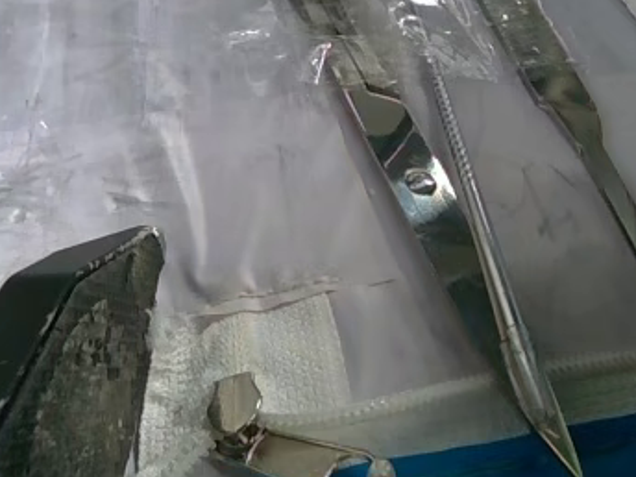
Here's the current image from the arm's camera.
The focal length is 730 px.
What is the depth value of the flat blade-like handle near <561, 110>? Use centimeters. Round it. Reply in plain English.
Somewhere near 12 centimetres.
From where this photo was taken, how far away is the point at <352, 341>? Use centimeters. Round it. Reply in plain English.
10 centimetres or so.
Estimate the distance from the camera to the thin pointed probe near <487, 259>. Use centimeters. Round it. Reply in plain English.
Roughly 11 centimetres from the viewpoint.
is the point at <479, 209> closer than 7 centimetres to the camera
nope
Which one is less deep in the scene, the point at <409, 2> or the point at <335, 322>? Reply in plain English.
It looks like the point at <335, 322> is nearer.
